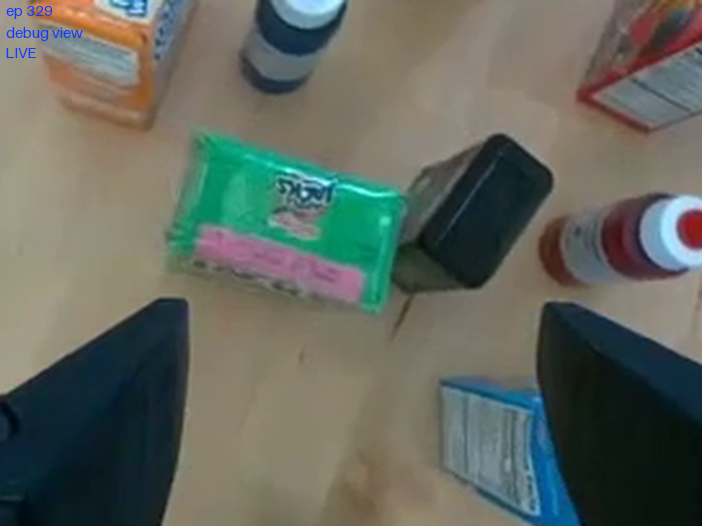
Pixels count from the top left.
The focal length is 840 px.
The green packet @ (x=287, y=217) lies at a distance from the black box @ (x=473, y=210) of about 0.09 meters.
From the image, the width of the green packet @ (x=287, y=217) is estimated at 0.04 meters.
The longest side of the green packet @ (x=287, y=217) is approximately 0.07 meters.
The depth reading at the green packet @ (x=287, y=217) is 0.26 meters.
